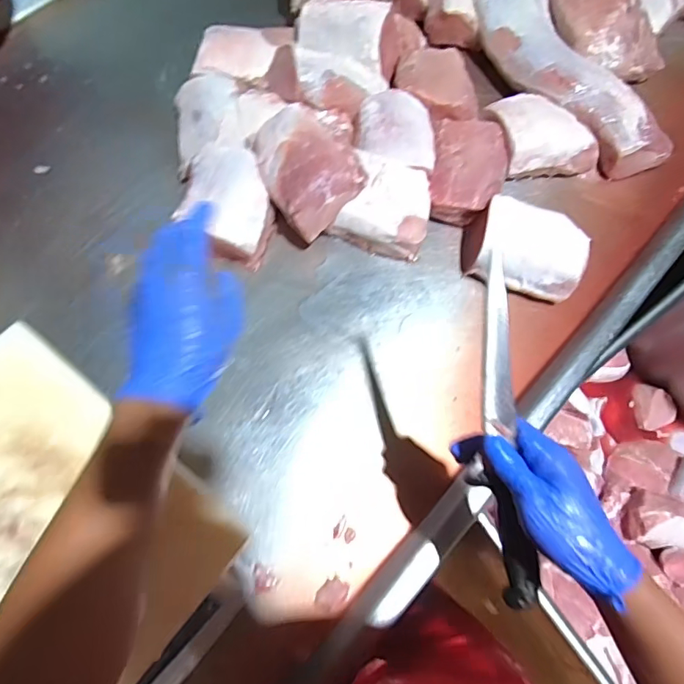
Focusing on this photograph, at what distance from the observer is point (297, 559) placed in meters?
0.57

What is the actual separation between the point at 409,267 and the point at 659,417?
847 mm

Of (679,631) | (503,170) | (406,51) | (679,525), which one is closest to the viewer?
(679,631)

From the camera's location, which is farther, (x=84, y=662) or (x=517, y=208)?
(x=517, y=208)

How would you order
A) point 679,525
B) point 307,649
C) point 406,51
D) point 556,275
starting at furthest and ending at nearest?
point 679,525 > point 406,51 > point 556,275 > point 307,649

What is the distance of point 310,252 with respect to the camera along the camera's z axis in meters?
0.72

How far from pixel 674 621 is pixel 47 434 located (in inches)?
19.85

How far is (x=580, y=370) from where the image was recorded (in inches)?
24.37

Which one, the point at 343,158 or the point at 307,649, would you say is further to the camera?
the point at 343,158

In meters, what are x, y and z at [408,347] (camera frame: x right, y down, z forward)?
(0.091, 0.008, 0.672)

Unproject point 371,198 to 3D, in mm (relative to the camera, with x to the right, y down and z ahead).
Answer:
(41, -199, 679)

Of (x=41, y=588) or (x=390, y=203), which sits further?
(x=390, y=203)

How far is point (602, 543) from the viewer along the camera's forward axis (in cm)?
34.8

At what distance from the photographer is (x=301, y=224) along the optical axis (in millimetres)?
656

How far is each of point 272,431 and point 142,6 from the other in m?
0.90

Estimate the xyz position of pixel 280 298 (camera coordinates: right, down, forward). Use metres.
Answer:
(-0.087, -0.062, 0.691)

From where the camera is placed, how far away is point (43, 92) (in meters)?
0.83

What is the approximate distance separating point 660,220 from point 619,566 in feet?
1.99

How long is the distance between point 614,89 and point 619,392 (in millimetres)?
723

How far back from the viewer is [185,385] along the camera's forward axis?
14.07 inches

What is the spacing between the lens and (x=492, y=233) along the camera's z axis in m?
0.65

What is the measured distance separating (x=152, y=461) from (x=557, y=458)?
299 mm

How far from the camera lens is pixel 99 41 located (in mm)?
923
